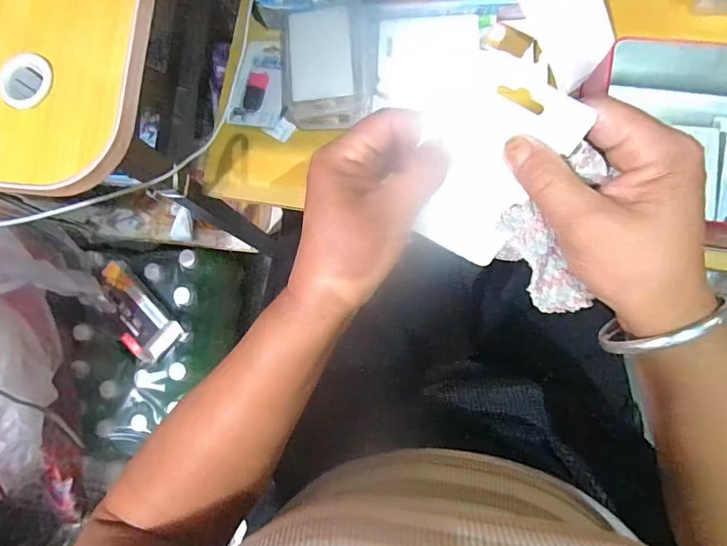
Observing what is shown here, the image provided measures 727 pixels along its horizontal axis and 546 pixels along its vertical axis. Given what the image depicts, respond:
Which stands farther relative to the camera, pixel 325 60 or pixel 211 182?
pixel 211 182

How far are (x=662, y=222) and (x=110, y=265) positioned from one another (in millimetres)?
805

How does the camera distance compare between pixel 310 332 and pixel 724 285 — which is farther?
pixel 724 285

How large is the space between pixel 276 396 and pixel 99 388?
2.242ft

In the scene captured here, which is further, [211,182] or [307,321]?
[211,182]

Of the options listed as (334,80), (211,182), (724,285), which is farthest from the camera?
(724,285)

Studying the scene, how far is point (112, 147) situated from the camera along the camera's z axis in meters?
0.241

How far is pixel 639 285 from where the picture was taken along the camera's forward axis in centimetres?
23.1

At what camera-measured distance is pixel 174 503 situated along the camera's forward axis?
0.265 metres

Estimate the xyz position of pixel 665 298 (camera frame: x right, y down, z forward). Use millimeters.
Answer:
(139, 12, 231)

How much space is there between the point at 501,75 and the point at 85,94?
39.6cm

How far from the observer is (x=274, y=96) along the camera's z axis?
0.513 meters

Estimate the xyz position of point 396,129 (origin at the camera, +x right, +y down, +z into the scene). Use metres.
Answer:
(0.017, -0.075, 0.255)

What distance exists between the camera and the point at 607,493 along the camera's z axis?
0.350 metres

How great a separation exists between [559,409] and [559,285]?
168 mm

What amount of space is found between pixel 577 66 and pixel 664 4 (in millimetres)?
114

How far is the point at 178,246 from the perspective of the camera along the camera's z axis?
83.7 cm

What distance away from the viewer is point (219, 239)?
33.96 inches

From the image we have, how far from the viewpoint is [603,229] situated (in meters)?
0.228

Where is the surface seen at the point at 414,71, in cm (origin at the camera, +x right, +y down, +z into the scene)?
(5.0, -20.5, 49.5)

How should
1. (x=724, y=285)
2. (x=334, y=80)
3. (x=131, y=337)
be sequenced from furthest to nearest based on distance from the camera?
(x=724, y=285) → (x=131, y=337) → (x=334, y=80)

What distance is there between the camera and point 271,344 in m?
0.260

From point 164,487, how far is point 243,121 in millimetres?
387
